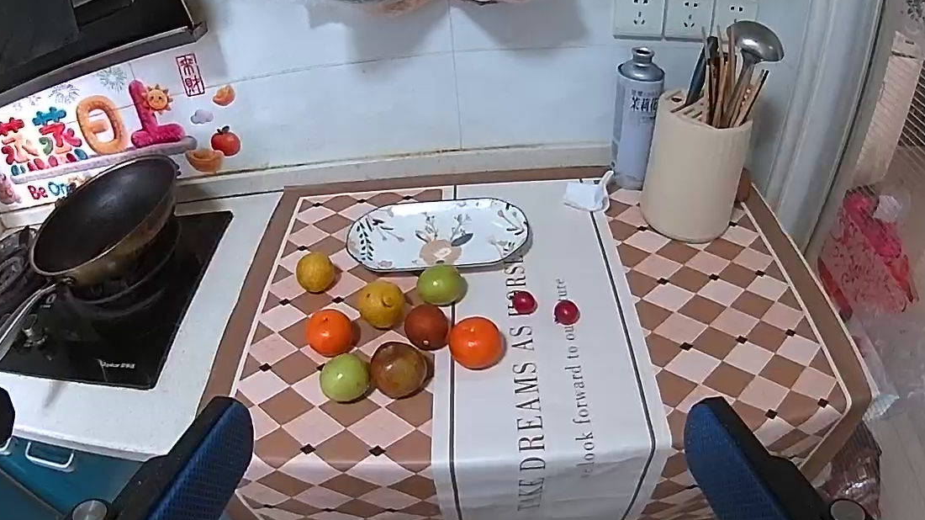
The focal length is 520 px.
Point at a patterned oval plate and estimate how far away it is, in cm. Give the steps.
Position in the image: (473, 232)
Opposite edges: (346, 241), (528, 229)
Apparent size = sqrt((528 - 346)^2 + (241 - 229)^2) = 182 px
Actual size: about 28.2 cm
Depth = focal length * actual size / apparent size = 520 * 28.2 / 182 = 80.6 cm
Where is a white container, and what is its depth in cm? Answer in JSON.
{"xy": [693, 176], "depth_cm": 69.3}
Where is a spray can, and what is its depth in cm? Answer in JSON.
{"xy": [637, 76], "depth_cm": 75.4}
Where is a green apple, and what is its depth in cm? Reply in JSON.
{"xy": [343, 377], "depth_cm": 58.0}
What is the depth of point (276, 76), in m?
0.817
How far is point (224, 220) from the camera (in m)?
0.897
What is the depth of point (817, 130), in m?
0.725
